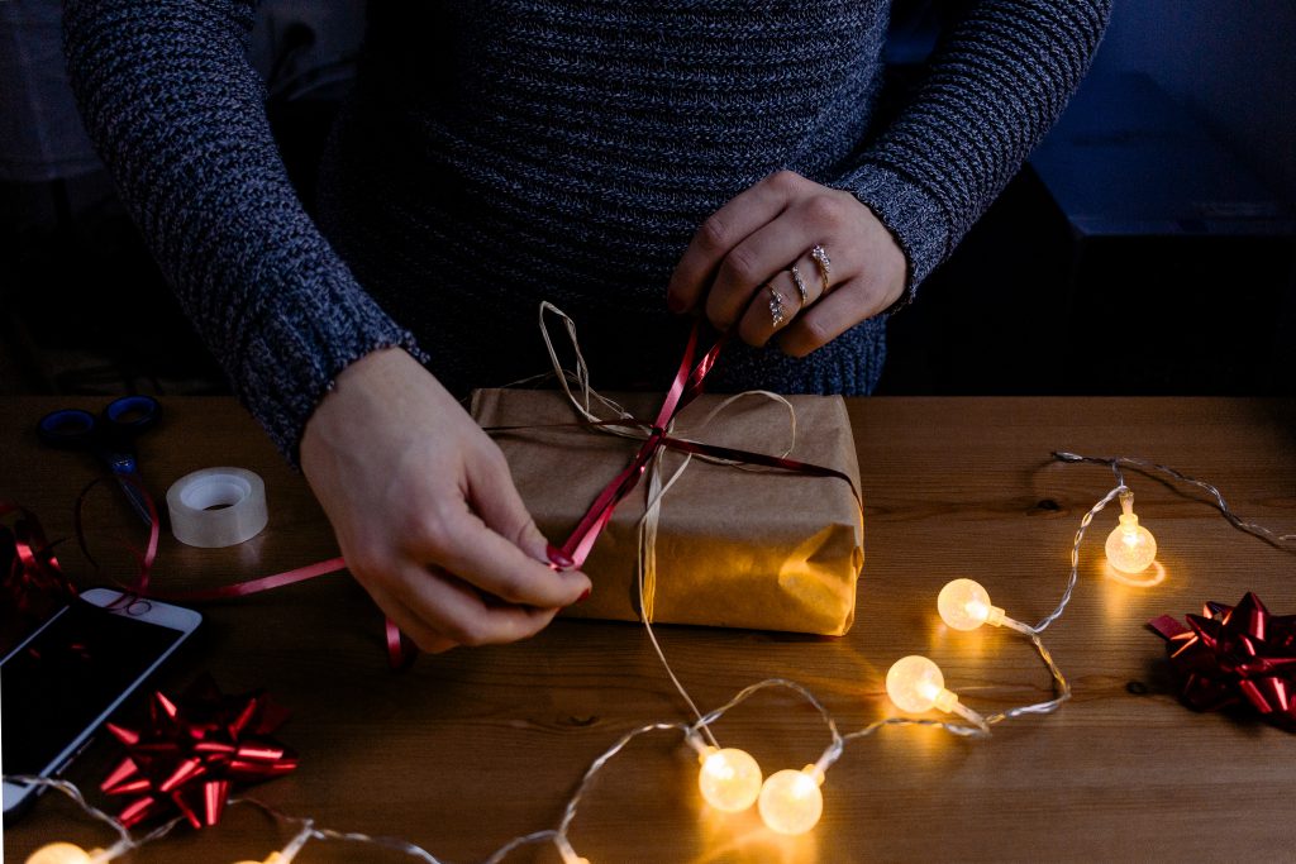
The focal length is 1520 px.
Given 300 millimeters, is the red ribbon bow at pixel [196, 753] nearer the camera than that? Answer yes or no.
No.
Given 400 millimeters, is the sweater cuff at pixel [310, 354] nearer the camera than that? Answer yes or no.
No.
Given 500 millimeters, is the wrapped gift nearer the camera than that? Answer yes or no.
No.
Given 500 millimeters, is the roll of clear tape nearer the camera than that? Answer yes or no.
No.
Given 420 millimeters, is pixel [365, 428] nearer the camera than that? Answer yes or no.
No.
